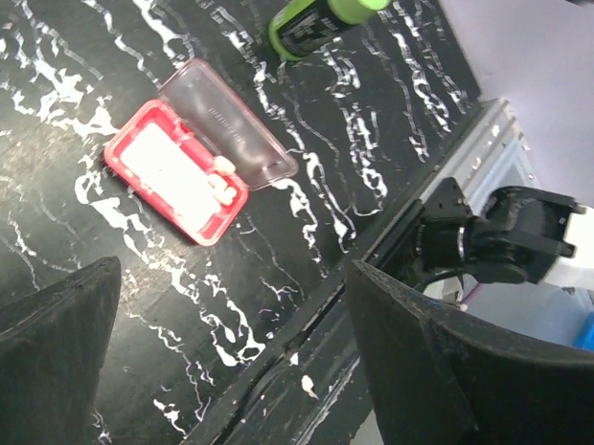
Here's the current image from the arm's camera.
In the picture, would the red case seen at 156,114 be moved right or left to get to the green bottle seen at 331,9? Right
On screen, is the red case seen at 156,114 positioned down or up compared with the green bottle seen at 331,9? Down
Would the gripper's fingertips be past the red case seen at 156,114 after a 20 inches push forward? Yes
